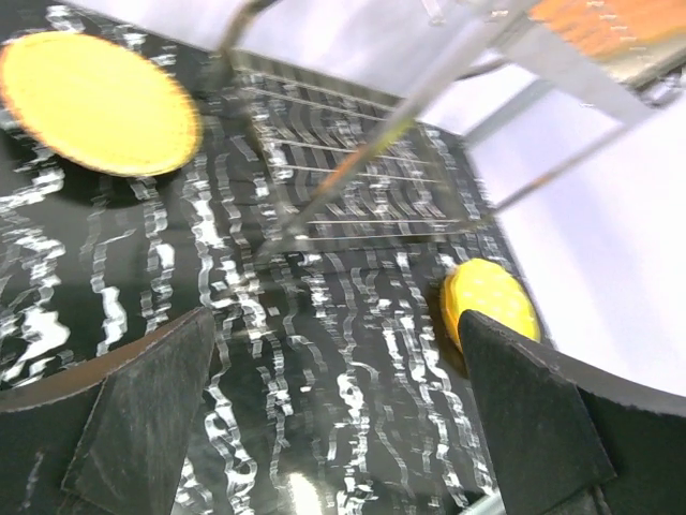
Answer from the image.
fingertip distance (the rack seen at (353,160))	23.7 cm
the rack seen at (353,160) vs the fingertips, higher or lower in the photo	higher
